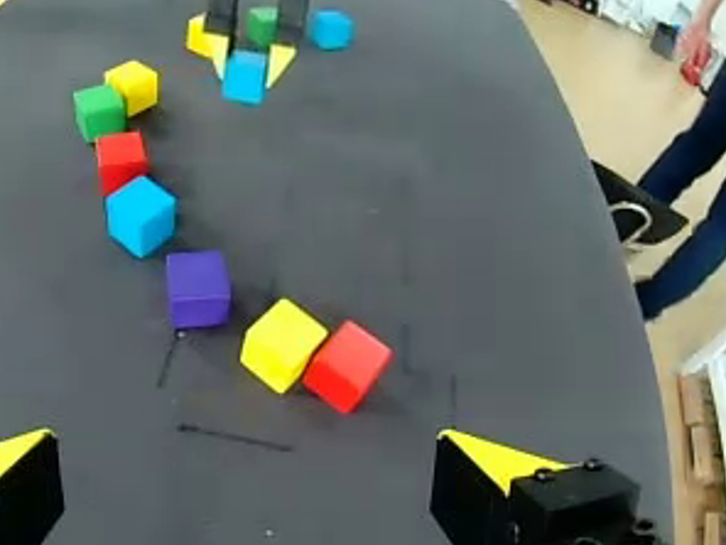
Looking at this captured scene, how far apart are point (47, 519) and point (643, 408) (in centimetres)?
36.7

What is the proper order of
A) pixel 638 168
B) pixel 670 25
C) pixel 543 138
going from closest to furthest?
pixel 543 138 < pixel 638 168 < pixel 670 25

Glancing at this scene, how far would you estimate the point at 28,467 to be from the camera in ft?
0.255

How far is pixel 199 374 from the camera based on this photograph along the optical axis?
0.836ft

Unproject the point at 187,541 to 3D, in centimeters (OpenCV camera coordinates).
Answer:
(-7.4, 12.3, 20.3)

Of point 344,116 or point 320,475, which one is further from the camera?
point 344,116

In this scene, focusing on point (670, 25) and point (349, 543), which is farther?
point (670, 25)

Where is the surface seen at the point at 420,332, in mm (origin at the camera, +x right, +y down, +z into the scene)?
(35, 36, 313)

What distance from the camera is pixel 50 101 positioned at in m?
0.347

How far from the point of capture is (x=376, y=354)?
0.843 ft

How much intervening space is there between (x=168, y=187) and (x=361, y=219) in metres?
0.134

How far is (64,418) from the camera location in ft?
0.710

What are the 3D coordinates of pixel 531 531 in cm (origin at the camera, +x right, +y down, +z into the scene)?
(2.8, 4.0, 7.2)

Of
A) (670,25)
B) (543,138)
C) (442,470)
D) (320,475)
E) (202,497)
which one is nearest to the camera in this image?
(442,470)

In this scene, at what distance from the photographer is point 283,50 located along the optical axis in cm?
35.4

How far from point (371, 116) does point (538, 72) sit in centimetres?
31.2

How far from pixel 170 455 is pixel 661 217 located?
0.993 metres

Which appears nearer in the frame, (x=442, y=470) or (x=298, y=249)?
(x=442, y=470)

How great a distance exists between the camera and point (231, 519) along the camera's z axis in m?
0.216

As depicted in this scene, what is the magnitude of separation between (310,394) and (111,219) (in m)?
0.152

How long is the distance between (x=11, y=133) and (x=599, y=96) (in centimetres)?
290.2

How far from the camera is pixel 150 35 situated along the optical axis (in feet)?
1.445

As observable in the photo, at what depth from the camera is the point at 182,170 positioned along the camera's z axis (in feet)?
1.114
